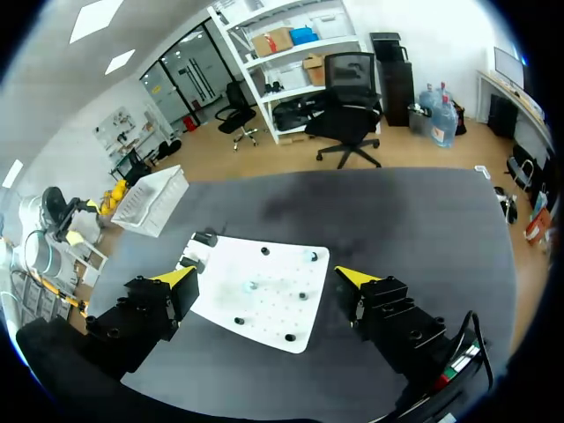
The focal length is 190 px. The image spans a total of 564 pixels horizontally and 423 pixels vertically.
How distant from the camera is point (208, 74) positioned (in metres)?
3.14

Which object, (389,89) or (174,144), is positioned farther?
(174,144)

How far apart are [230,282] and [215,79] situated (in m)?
4.24

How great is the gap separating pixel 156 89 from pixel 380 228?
5.35 meters

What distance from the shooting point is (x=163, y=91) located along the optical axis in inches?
136.05

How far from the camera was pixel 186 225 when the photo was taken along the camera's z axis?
45.2cm

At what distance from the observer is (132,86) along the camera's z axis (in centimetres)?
300.5

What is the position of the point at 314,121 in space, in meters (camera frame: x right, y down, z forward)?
(0.332, -0.657, 1.328)

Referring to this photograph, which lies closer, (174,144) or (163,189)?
(163,189)

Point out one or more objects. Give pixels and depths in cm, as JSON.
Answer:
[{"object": "white slatted box", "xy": [159, 197], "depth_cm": 47.3}, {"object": "board", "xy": [260, 295], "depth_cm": 25.5}]

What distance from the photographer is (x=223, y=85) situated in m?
3.32

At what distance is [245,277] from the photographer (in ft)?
0.94

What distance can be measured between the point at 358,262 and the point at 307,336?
0.12 m

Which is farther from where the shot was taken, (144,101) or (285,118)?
(144,101)

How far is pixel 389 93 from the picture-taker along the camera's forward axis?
1.33 meters

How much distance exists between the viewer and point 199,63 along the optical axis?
9.626 feet

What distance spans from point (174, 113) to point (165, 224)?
15.622ft

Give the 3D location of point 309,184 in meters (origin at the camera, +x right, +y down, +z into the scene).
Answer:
(0.078, -0.043, 0.377)
